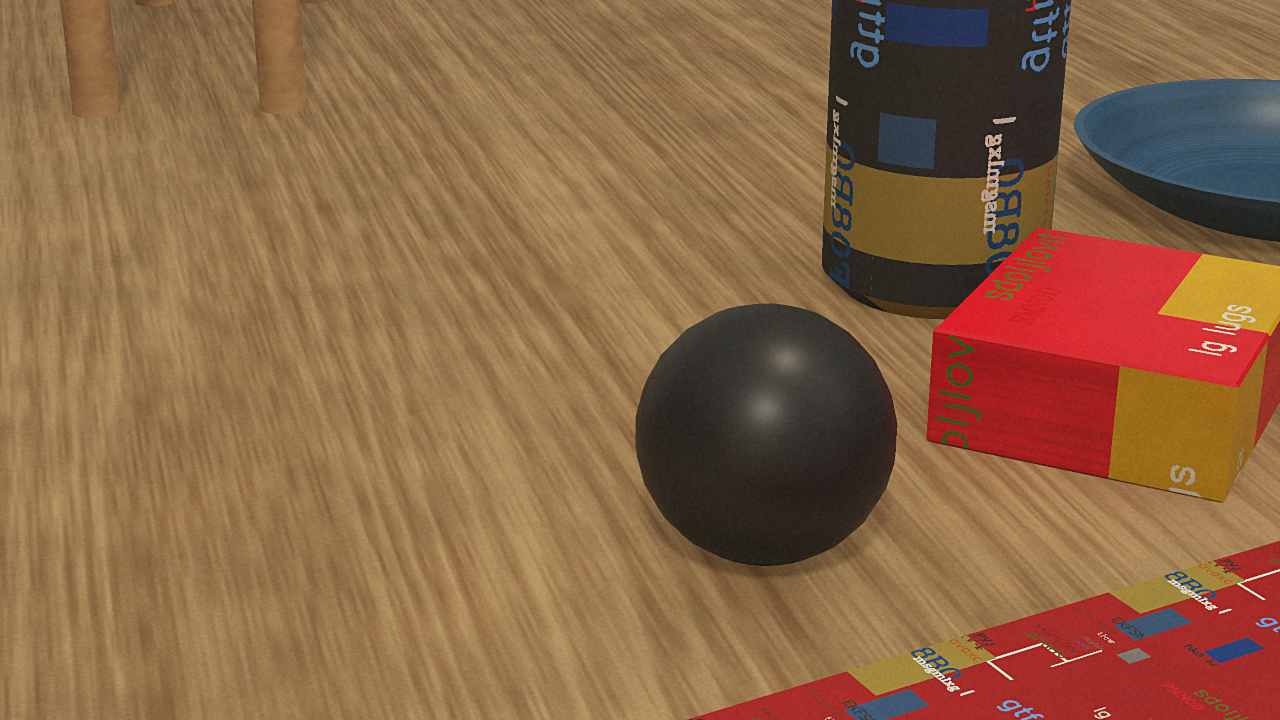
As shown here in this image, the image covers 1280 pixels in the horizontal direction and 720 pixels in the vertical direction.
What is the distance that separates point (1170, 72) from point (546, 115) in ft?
0.83

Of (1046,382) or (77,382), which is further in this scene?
(77,382)

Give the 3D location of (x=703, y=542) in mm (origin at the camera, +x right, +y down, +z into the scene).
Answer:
(13, 39, 444)

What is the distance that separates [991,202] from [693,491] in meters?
0.18

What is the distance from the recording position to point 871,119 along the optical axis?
0.57 metres

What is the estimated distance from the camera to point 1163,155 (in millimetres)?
705

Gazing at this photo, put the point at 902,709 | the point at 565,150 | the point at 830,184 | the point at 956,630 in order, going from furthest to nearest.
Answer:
the point at 565,150, the point at 830,184, the point at 956,630, the point at 902,709

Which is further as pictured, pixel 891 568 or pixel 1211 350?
pixel 1211 350

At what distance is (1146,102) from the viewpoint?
0.72m

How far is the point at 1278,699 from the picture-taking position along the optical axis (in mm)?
393

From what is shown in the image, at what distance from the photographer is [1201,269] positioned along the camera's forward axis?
54.1 cm

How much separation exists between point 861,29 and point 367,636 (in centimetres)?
23.0

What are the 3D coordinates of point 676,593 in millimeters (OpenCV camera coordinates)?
(8, 50, 447)

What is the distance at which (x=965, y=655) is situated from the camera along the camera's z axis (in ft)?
1.33

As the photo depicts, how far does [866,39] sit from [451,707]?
24.1cm

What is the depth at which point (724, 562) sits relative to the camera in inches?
18.10

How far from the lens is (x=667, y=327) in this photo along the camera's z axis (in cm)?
58.4
